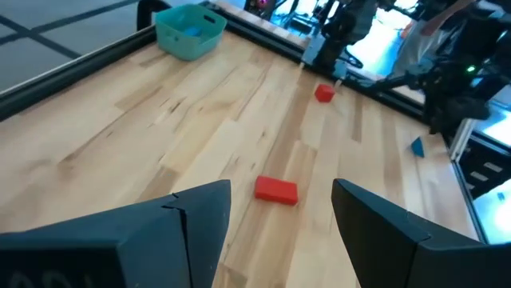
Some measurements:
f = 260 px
Input: Is the gripper going to be short of the red block at <275, 190> even after moving 50 cm in the direction it points? Return JSON.
Output: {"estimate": false}
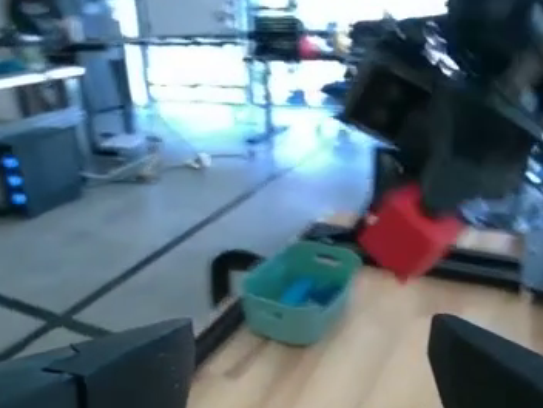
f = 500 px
Input: Is the gripper going to be short of the red block at <404, 238> even after moving 6 cm in the direction it points? Return JSON.
Output: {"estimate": true}
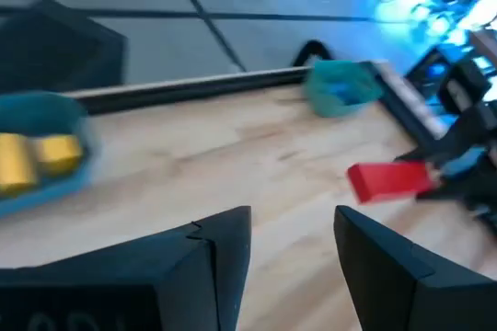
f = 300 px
Input: Is the gripper going to be short of the short red bar block even after moving 5.4 cm in the direction it points? Return JSON.
Output: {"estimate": true}
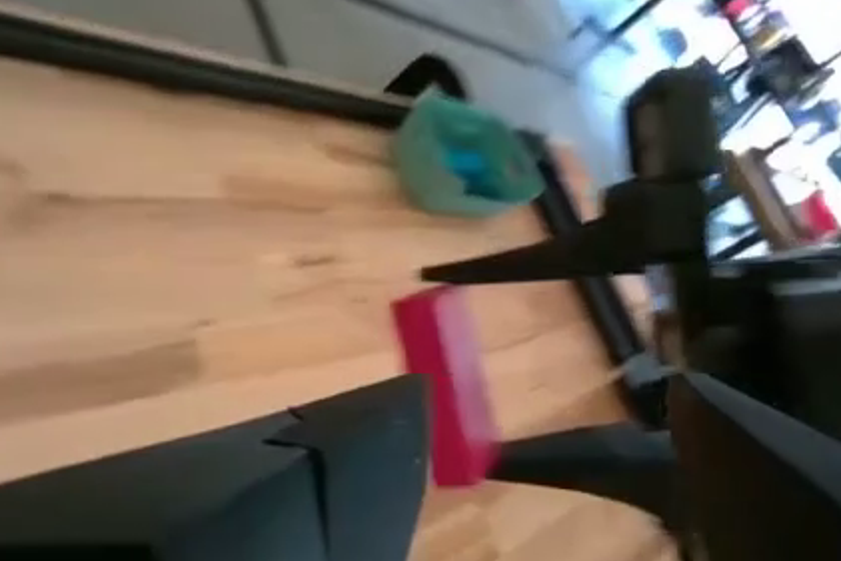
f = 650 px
Input: Is the gripper going to be short of the short red bar block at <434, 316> even after moving 18 cm in the direction it points? Return JSON.
Output: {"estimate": false}
